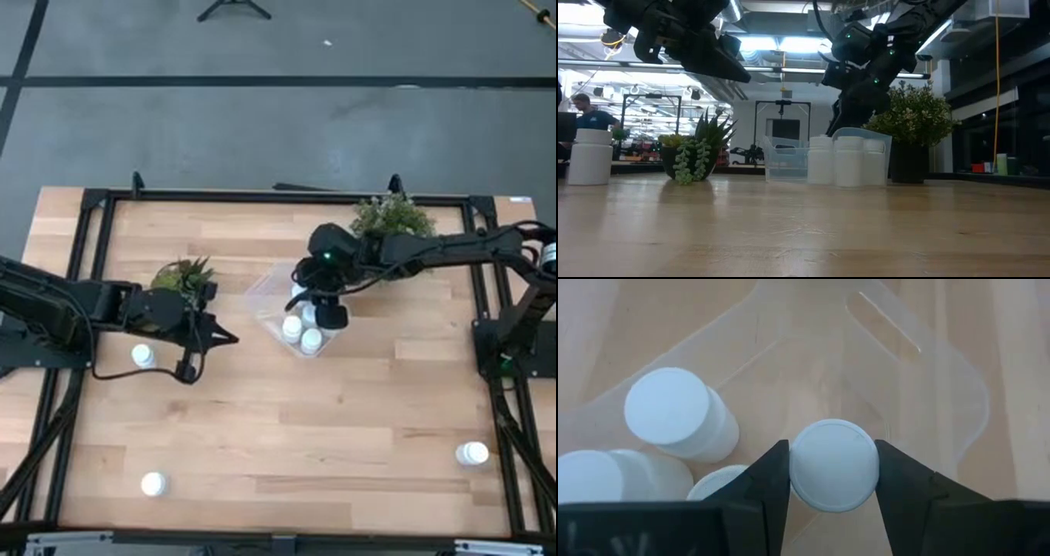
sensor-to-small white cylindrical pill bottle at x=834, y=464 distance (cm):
9.7
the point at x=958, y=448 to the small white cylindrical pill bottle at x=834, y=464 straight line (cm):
14.7
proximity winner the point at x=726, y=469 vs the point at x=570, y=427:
point at x=726, y=469
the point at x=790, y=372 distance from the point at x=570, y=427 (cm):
15.9
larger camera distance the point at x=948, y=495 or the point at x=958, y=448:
point at x=958, y=448
